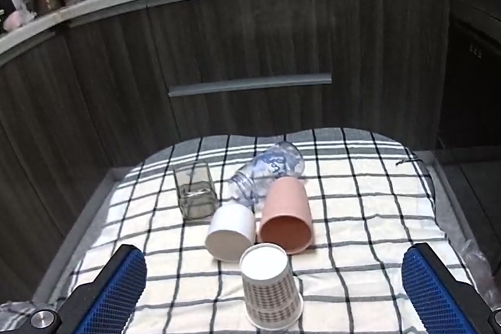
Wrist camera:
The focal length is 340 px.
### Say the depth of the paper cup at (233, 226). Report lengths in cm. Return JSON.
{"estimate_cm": 44.3}

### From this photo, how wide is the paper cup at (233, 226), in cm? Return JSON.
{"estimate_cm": 6.1}

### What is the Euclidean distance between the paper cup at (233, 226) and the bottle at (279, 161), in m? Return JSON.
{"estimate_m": 0.153}

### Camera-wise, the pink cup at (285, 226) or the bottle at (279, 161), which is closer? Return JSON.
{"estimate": "pink cup"}

